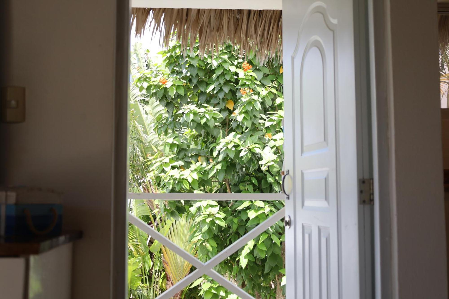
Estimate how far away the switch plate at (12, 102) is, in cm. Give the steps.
Endpoints: (12, 85), (12, 123)
Actual size ≈ 11.3 cm
Size in pixels = 123 − 85 = 38 px
Focal length ≈ 400 px
Depth = focal length × actual size / size in pixels = 400 × 11.3 / 38 = 118.9 cm
